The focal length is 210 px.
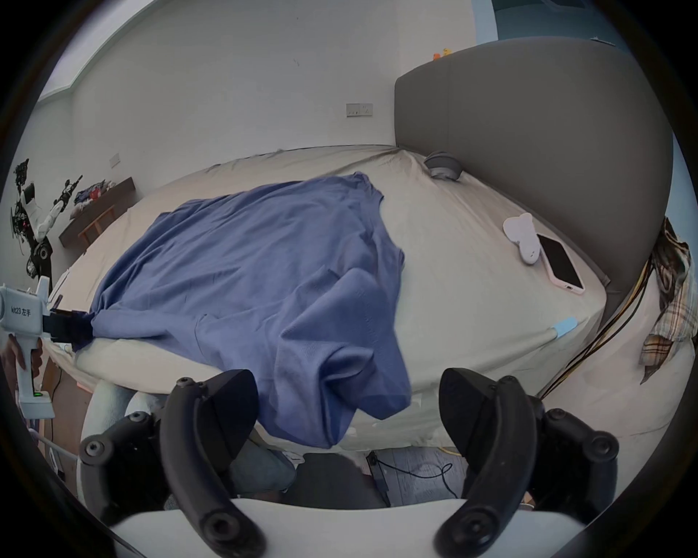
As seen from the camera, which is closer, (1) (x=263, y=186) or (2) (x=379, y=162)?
(1) (x=263, y=186)

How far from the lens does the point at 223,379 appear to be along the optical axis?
0.074 metres

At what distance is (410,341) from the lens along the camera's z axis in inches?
6.44

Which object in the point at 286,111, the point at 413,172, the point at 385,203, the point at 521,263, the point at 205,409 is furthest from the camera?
the point at 286,111

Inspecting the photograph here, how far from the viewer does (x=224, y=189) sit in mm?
575

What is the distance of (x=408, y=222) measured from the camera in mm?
317

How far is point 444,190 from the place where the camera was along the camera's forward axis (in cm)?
43.9

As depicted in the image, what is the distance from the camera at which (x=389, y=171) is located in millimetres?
572

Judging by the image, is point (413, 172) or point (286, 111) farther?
point (286, 111)

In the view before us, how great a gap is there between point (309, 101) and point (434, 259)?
1.400 m

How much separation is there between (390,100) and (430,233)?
1.345m

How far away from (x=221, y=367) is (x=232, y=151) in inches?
61.79

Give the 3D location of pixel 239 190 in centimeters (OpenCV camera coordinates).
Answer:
(-33.4, -27.3, 53.6)

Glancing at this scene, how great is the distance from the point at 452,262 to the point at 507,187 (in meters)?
0.424

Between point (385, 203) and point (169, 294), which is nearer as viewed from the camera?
point (169, 294)

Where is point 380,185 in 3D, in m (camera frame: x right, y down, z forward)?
(0.074, -0.224, 0.458)

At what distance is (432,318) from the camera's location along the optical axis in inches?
7.05

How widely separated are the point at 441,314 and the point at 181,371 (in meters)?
0.251

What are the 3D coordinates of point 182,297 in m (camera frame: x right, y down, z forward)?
(-0.197, 0.021, 0.191)

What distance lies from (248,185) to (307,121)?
0.904 meters

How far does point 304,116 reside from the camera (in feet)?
3.481

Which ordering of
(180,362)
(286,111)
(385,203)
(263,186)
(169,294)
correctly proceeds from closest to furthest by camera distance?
1. (180,362)
2. (169,294)
3. (385,203)
4. (263,186)
5. (286,111)

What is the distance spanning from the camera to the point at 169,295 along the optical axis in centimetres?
18.9
